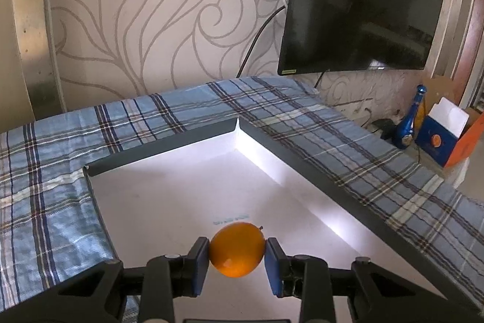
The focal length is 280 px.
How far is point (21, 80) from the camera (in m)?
0.321
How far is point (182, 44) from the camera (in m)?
0.509
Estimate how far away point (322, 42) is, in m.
0.589
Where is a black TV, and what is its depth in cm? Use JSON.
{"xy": [361, 9], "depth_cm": 58.3}
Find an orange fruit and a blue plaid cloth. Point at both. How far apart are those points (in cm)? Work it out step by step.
Orange fruit: at (237, 248), depth ~ 13.9 cm
Blue plaid cloth: at (22, 227), depth ~ 20.7 cm
Gap across the image ~ 21.2 cm
Depth gap = 20.7 - 13.9 = 6.8 cm
Distance = sqrt(gap across the image**2 + depth gap**2) = sqrt(21.2**2 + 6.8**2) = 22.3 cm
